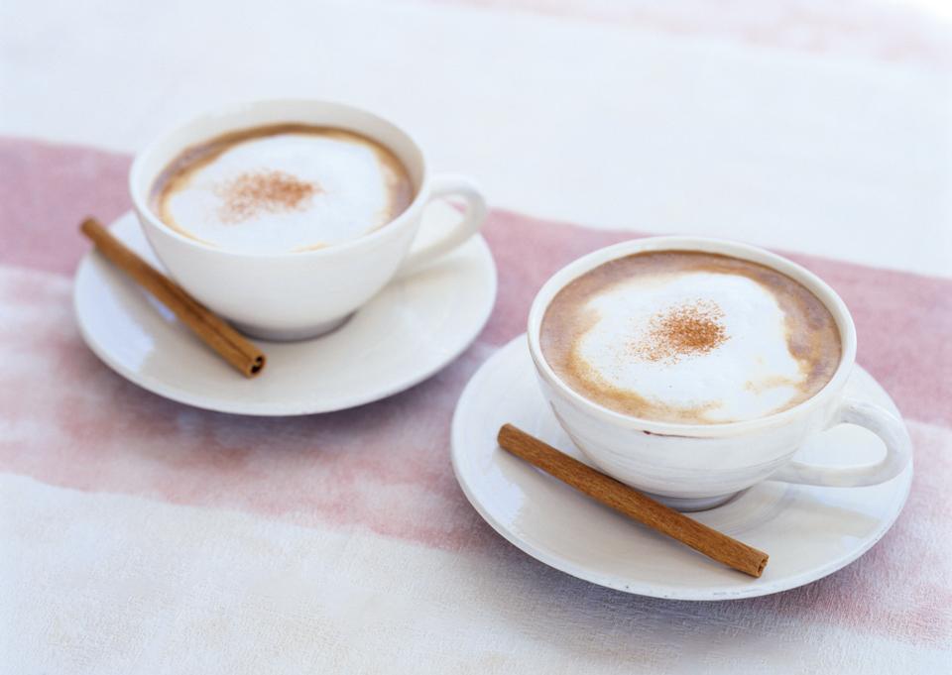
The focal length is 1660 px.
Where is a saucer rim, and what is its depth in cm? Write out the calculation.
Position in the image: (633, 583)
Edge pixels: (454, 472), (843, 567)
Size in the image = sqrt((843 - 454)^2 + (567 - 472)^2) = 400 px
Real size ≈ 12.3 cm
Depth = focal length * real size / size in the image = 1660 * 12.3 / 400 = 51.0 cm
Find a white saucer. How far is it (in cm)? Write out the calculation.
Position in the image: (651, 554)
Edge pixels: (456, 467), (881, 534)
Size in the image = sqrt((881 - 456)^2 + (534 - 467)^2) = 430 px
Real size ≈ 13.8 cm
Depth = focal length * real size / size in the image = 1660 * 13.8 / 430 = 53.3 cm
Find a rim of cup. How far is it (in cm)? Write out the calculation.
Position in the image: (702, 248)
Edge pixels: (530, 322), (854, 340)
Size in the image = sqrt((854 - 530)^2 + (340 - 322)^2) = 324 px
Real size ≈ 10.7 cm
Depth = focal length * real size / size in the image = 1660 * 10.7 / 324 = 54.8 cm
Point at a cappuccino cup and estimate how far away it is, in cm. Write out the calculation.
Position in the image: (700, 368)
Edge pixels: (531, 317), (905, 430)
Size in the image = sqrt((905 - 531)^2 + (430 - 317)^2) = 391 px
Real size ≈ 12.4 cm
Depth = focal length * real size / size in the image = 1660 * 12.4 / 391 = 52.6 cm
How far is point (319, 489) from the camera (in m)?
0.575
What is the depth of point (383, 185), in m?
0.647
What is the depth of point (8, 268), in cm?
69.0
